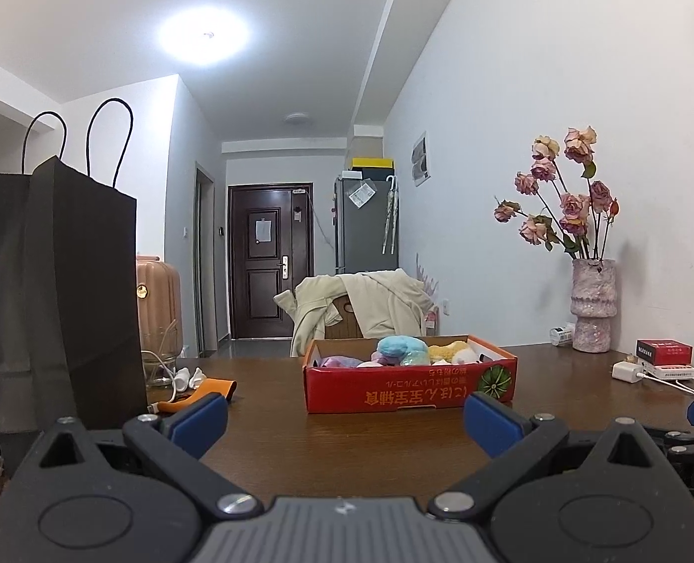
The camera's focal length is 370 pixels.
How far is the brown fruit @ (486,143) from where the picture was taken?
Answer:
No brown fruit in view, so I can't say.
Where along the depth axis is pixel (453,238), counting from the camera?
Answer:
About 2.0 m.
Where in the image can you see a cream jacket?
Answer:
(359,303)
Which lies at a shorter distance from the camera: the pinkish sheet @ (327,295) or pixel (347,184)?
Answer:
I can't answer that: there isn't a pinkish sheet in the photo.
